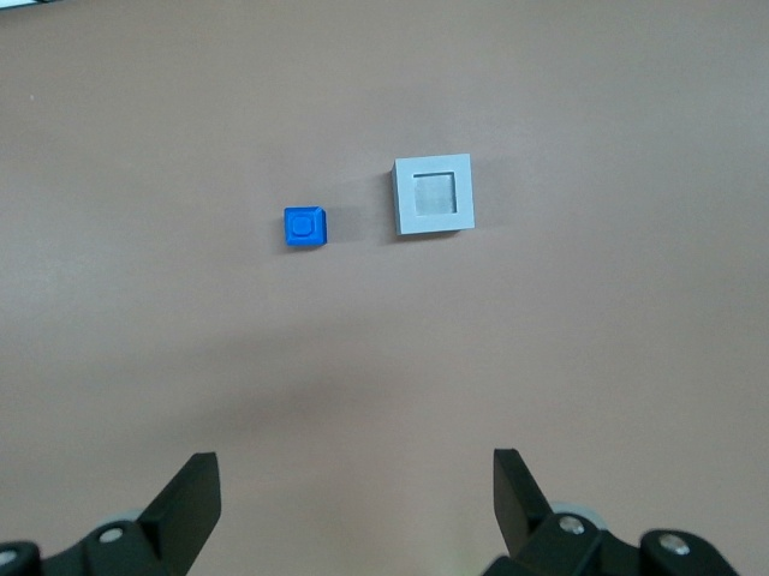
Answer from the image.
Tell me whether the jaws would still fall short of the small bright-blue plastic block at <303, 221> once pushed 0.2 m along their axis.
yes
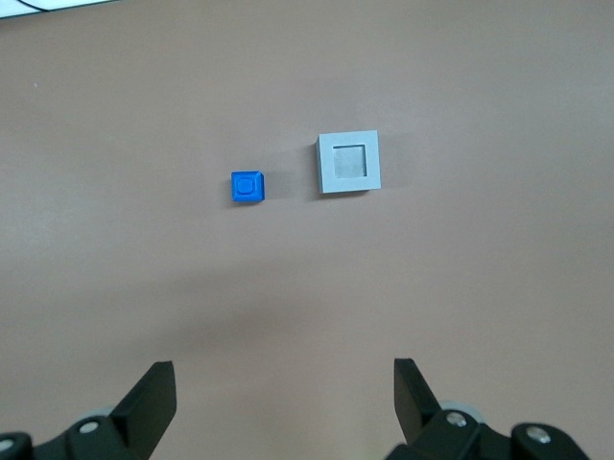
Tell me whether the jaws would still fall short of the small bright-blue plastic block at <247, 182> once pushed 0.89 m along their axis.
no
